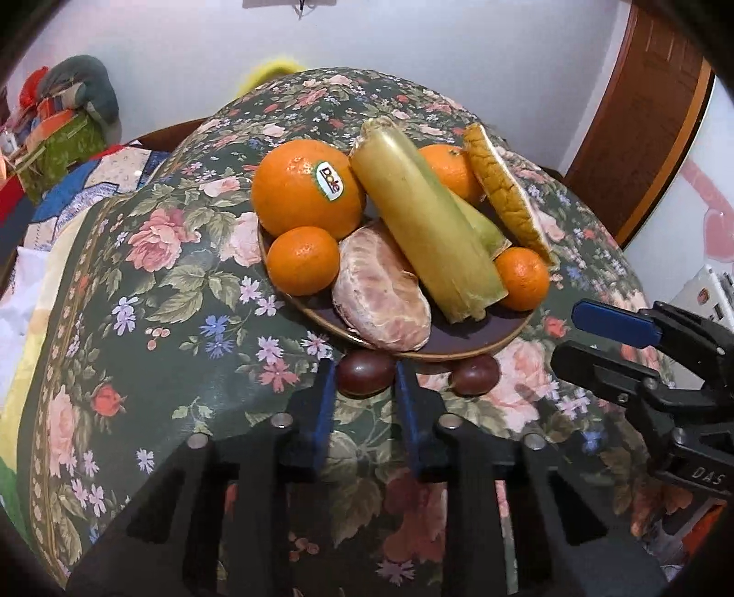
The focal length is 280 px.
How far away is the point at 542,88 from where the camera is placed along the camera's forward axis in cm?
117.6

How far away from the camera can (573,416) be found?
0.391 feet

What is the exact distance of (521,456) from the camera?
0.061m

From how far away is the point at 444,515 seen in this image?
0.087m

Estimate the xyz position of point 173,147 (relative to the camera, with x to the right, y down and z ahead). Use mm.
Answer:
(-579, -444, 605)

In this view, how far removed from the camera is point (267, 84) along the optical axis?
486 millimetres

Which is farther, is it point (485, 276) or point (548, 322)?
point (548, 322)

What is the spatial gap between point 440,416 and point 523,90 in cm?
197.2

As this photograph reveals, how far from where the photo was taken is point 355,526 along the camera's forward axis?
8.2 centimetres

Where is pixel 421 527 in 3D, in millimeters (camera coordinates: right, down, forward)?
(21, 93, 83)

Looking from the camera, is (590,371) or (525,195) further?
(525,195)

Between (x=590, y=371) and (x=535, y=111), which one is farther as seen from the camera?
(x=535, y=111)

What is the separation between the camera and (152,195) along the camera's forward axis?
0.168m

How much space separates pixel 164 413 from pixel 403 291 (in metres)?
0.125

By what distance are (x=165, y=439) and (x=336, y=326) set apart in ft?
0.310

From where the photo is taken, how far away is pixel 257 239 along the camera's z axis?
0.541ft

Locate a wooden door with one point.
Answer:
(642, 129)

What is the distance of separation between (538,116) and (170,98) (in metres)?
2.197
